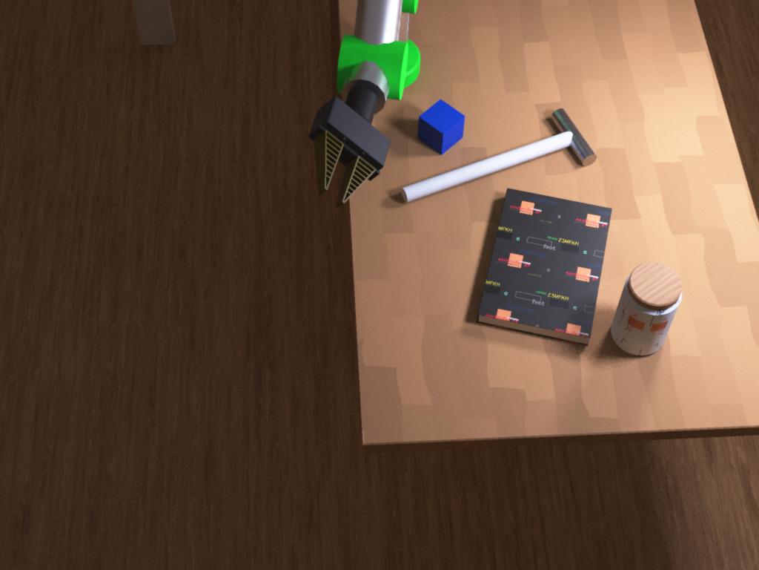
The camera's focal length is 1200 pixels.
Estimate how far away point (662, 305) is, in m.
1.668
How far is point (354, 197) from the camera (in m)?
1.940
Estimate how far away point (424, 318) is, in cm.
181.2
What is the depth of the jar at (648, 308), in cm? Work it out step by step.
Real span ≈ 7.8 cm
Edge pixels: (619, 299), (673, 317)
Apparent span = √((673 - 619)² + (317 - 299)²) = 57 px
Depth = focal length × real span / apparent span = 1200 × 7.8 / 57 = 164.2 cm
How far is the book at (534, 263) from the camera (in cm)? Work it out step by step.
Real span ≈ 16.8 cm
Edge pixels: (491, 255), (600, 277)
Apparent span = √((600 - 491)² + (277 - 255)²) = 111 px
Depth = focal length × real span / apparent span = 1200 × 16.8 / 111 = 181.6 cm
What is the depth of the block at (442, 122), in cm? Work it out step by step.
Real span ≈ 7.4 cm
Edge pixels: (427, 145), (453, 108)
Apparent span = √((453 - 427)² + (145 - 108)²) = 45 px
Depth = focal length × real span / apparent span = 1200 × 7.4 / 45 = 197.3 cm
